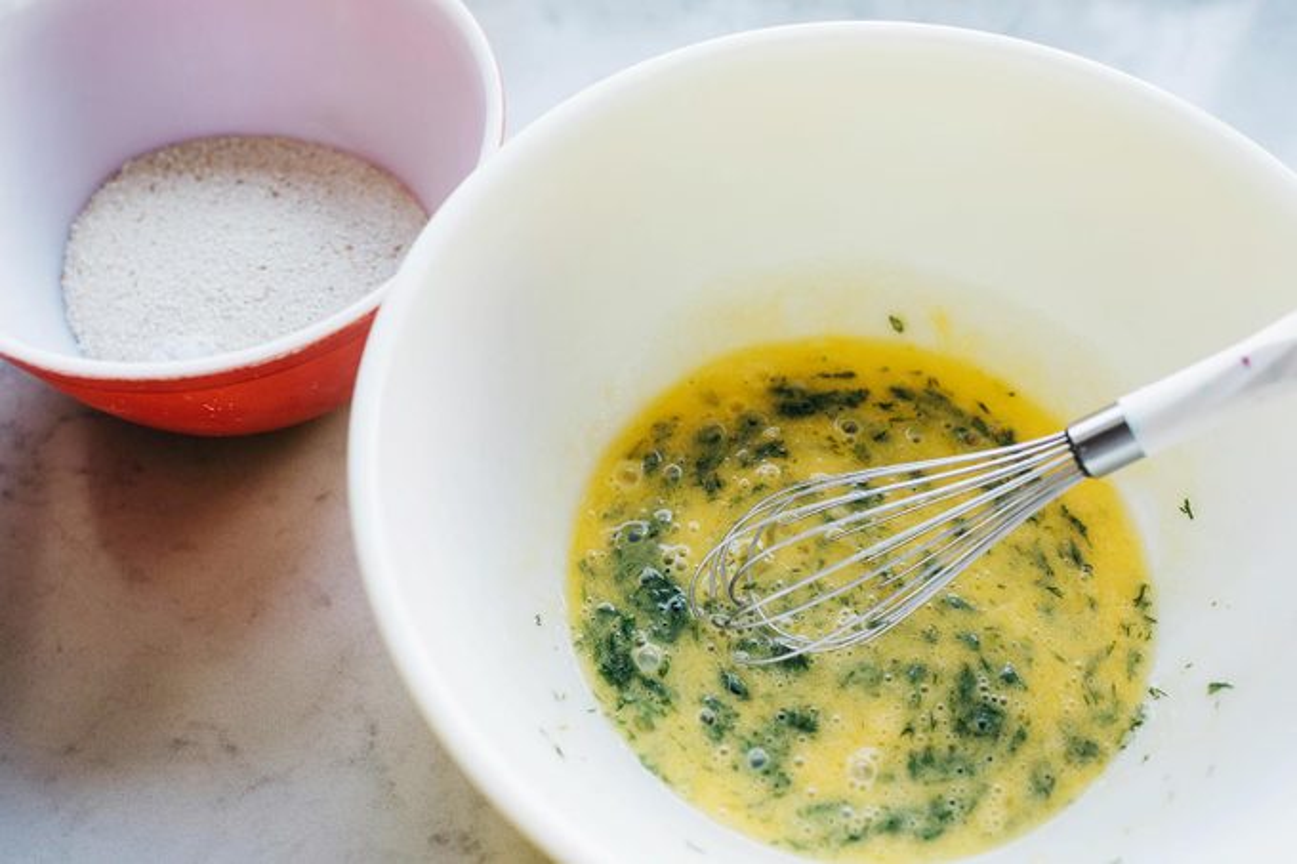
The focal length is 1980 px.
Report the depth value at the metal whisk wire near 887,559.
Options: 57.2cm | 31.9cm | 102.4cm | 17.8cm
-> 57.2cm
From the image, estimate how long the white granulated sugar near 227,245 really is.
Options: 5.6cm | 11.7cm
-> 11.7cm
